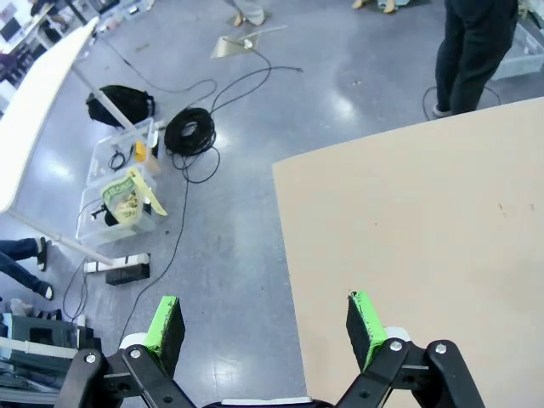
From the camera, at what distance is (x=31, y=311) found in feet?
5.765

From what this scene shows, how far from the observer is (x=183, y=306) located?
141.3 centimetres

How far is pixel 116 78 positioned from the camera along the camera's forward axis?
2.521m

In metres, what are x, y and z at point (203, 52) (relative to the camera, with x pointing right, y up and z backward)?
(-0.495, 1.264, -2.210)

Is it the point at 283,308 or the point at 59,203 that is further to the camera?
the point at 59,203

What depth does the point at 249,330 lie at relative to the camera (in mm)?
1275

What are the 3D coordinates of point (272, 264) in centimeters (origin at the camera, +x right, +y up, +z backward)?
(3.1, -24.3, -136.8)

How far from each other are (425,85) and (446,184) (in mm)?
1433

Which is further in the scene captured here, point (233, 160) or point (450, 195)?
point (233, 160)

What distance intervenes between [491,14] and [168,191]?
1.759 meters

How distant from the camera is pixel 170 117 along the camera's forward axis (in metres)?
1.989

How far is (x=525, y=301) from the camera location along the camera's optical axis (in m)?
0.292

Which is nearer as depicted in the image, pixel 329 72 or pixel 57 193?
pixel 329 72

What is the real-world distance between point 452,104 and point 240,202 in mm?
1150

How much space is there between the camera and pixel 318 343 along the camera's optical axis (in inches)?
14.59

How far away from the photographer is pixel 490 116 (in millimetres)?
402

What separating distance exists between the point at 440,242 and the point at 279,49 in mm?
1960

